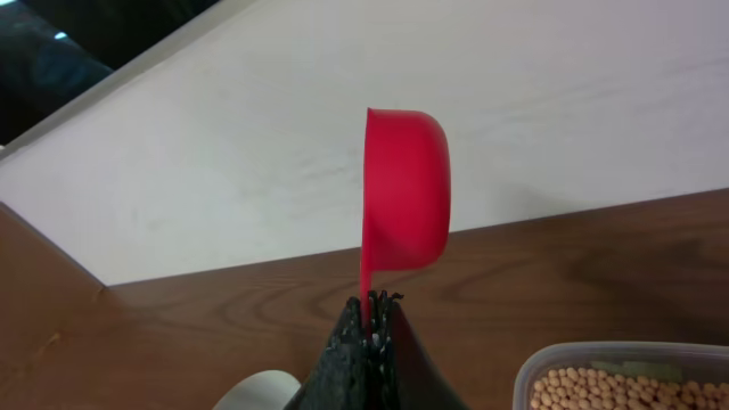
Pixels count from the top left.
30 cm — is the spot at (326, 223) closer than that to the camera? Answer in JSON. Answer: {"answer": false}
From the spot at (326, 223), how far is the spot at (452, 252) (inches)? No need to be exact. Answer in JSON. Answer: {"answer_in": 8}
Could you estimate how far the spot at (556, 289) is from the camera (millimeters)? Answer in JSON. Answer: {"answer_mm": 383}
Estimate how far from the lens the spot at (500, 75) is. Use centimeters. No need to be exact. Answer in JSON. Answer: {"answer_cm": 38}
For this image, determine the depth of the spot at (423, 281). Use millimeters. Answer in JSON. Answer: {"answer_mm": 473}
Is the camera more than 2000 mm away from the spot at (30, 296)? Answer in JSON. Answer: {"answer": false}
